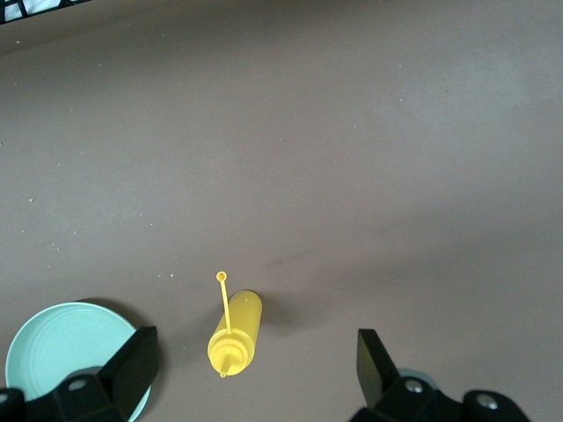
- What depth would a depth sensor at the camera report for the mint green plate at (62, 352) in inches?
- Its depth is about 18.8 inches.
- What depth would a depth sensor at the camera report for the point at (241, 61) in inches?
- Its depth is about 18.2 inches.
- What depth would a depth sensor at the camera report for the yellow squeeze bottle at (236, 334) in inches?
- Its depth is about 13.5 inches.
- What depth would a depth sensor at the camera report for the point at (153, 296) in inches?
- Its depth is about 18.9 inches.
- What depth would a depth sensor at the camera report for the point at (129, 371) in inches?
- Its depth is about 4.8 inches.
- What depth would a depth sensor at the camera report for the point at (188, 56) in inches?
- Its depth is about 18.2 inches.
